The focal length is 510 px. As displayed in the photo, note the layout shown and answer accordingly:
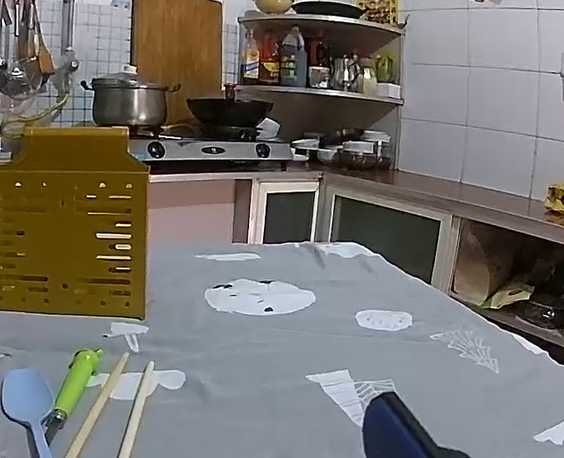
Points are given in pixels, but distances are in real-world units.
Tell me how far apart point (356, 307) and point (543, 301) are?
1.16 meters

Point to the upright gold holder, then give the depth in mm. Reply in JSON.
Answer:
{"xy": [66, 235], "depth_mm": 404}

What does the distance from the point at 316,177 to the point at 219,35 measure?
2.572ft

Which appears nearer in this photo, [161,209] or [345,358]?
[345,358]

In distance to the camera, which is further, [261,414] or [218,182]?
[218,182]

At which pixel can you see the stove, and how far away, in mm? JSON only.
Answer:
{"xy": [216, 150], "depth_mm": 1599}

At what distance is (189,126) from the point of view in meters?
1.92

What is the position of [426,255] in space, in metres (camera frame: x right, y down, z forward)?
(0.463, 0.078, 1.569)

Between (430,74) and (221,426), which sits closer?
(221,426)

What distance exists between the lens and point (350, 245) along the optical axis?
2.426 ft

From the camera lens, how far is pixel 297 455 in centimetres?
26.8

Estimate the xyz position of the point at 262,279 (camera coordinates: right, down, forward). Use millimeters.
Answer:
(-21, 56, 563)

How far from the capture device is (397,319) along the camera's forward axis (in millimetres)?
485

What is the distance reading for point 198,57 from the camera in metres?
2.03

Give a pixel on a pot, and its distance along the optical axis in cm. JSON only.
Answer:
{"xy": [127, 101], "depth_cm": 147.8}

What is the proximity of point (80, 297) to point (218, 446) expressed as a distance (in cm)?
21.7

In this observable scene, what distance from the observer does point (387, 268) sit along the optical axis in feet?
2.14

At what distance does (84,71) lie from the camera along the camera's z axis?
1.72 meters

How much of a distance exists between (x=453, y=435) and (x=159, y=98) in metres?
1.44

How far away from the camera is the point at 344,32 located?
2.17 meters

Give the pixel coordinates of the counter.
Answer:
(479, 194)
